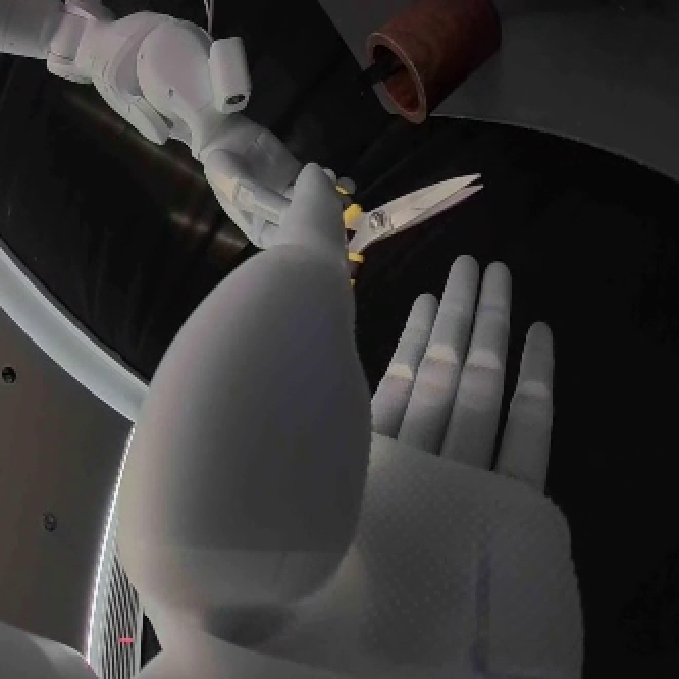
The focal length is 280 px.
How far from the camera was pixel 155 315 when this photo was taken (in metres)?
1.150

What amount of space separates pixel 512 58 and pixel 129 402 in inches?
66.53

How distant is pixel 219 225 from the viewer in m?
1.045

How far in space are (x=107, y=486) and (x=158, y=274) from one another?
2.669 feet

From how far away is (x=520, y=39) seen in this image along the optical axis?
0.159m

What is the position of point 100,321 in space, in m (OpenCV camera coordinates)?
(-1.213, -0.044, 1.085)

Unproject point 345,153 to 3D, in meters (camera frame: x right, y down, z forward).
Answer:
(0.027, -0.607, 1.021)

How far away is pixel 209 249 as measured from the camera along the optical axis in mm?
1083

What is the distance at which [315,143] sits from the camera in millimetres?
975

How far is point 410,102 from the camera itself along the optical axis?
0.237 metres

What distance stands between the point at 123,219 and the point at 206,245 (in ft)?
1.293

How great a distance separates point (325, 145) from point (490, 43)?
36.24 inches

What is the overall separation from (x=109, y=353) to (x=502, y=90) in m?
1.723

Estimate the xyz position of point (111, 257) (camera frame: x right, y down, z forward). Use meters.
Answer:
(-1.033, -0.271, 0.960)

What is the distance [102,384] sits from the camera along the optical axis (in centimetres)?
107.7

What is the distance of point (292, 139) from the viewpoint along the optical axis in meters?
0.940

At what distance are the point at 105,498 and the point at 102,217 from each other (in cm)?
98.3

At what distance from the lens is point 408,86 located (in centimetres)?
23.5
